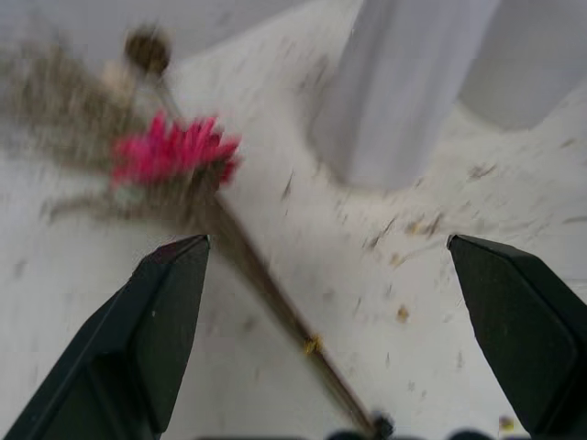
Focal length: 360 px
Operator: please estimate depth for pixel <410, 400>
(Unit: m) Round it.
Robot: 0.17 metres.
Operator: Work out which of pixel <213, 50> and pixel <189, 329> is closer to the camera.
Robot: Pixel <189, 329>.
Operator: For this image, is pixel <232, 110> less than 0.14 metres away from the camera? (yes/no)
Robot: No.
